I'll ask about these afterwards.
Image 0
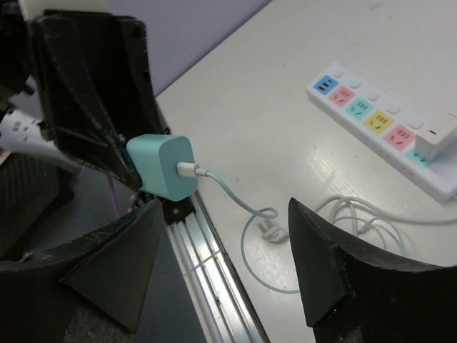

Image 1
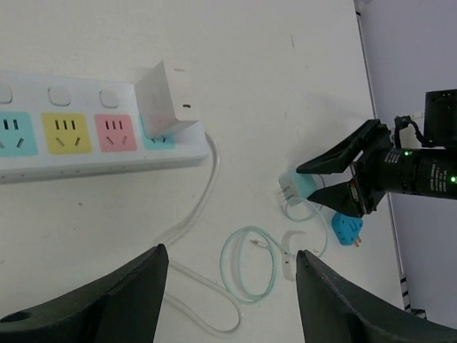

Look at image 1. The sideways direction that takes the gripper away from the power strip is right.
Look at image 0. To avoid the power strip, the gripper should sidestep left.
